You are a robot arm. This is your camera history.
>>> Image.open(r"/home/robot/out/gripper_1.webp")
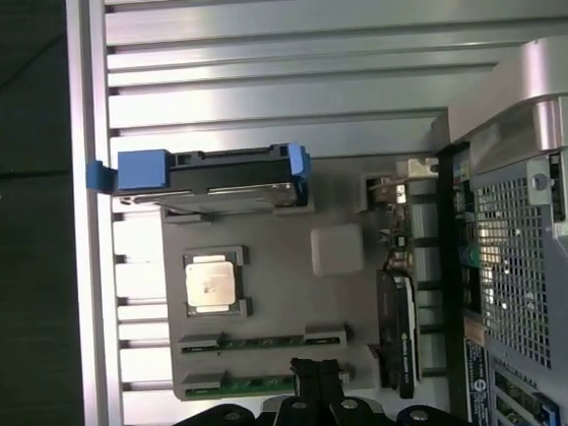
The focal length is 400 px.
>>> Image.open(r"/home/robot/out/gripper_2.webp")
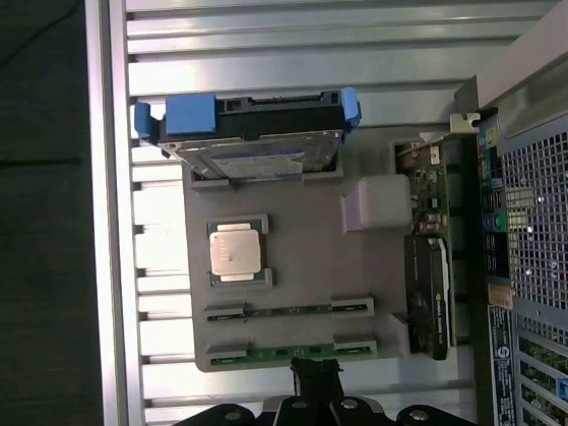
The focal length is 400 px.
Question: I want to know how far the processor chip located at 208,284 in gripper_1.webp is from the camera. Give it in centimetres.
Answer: 35.1cm

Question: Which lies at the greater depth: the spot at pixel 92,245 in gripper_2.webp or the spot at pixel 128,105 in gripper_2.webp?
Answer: the spot at pixel 92,245 in gripper_2.webp

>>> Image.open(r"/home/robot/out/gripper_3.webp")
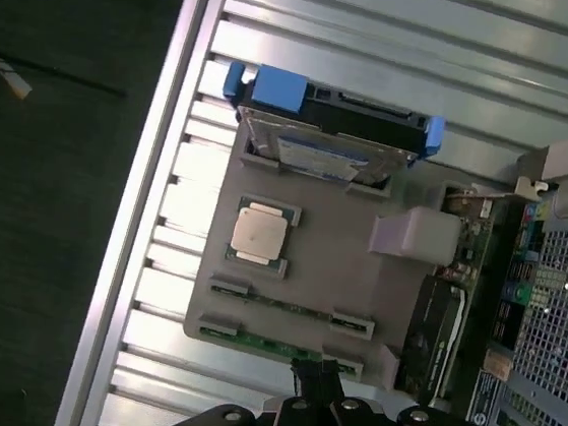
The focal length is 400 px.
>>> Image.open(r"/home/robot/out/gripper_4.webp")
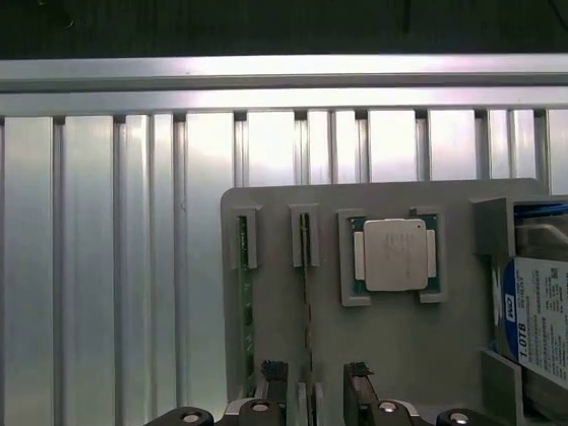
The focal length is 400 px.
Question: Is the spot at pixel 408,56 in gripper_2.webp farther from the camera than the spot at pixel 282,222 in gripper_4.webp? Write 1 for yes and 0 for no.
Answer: 1

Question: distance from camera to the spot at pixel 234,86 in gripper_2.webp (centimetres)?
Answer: 37.8cm

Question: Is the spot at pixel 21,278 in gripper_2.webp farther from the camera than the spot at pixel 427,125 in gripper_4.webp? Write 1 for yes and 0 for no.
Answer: 1

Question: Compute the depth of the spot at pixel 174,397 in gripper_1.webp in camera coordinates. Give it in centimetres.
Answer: 36.8cm

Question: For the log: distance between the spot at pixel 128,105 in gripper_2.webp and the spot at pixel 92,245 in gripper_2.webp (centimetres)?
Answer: 97.6cm

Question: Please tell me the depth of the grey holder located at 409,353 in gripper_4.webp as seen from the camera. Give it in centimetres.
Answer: 24.6cm

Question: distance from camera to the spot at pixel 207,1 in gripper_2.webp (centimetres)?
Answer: 38.4cm

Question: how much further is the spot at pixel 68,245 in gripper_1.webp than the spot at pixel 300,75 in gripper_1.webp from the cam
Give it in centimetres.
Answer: 88.5cm

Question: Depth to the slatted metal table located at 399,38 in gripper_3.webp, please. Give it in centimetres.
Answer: 37.7cm

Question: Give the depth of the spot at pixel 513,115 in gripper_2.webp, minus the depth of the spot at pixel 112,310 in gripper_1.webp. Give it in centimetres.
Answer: -7.3cm

